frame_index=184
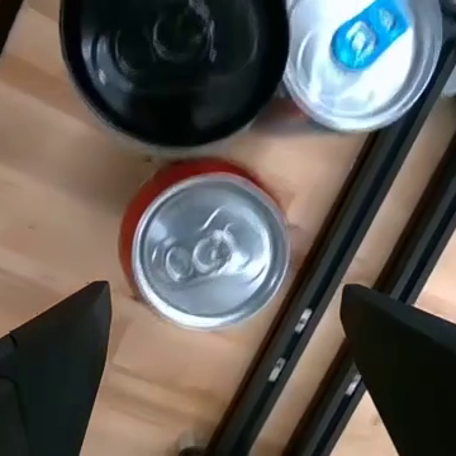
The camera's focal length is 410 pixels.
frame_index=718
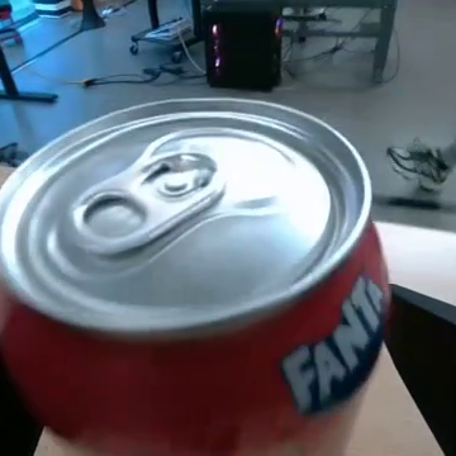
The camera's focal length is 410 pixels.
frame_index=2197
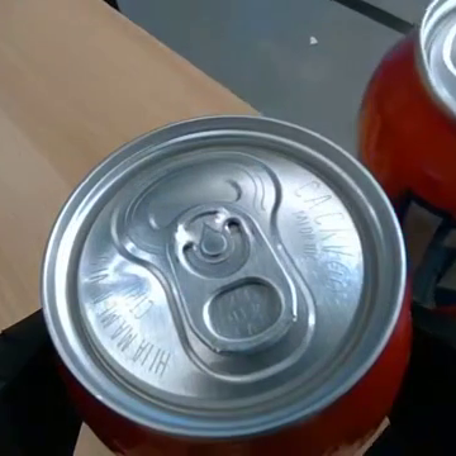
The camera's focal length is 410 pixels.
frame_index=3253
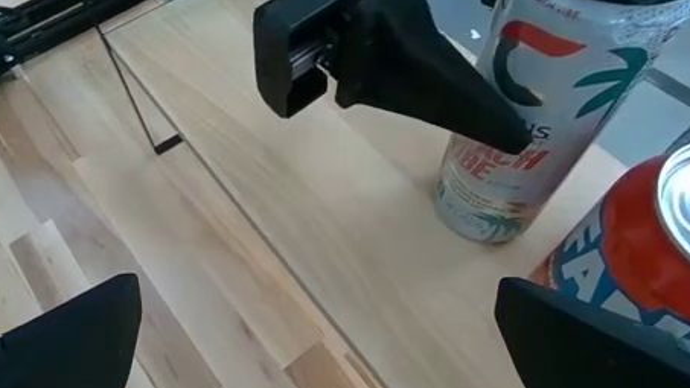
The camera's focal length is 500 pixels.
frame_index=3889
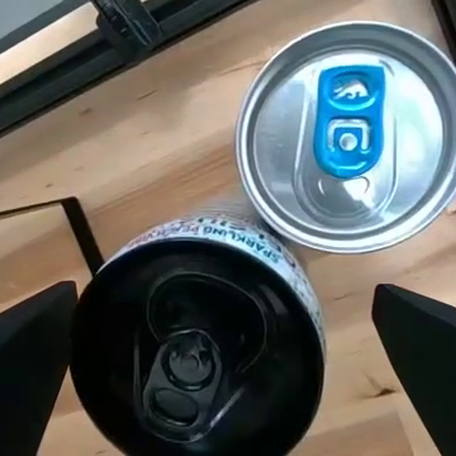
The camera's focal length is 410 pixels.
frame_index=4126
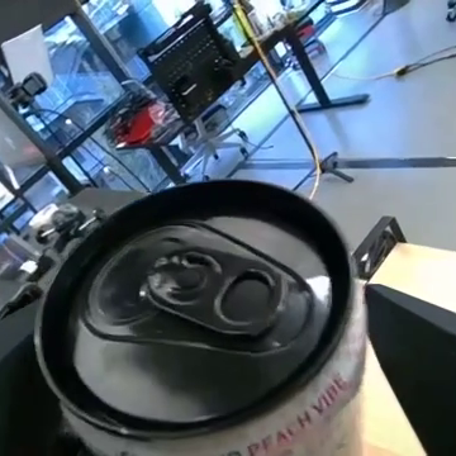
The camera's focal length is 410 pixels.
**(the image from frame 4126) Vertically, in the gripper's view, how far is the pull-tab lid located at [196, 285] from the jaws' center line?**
19 millimetres up.

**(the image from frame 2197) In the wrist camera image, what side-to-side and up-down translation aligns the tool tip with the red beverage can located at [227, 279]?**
6 millimetres left / 23 millimetres up.

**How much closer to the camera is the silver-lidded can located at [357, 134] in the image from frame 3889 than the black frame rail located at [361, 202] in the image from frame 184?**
174 millimetres.

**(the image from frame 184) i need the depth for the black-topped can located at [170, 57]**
99 millimetres.

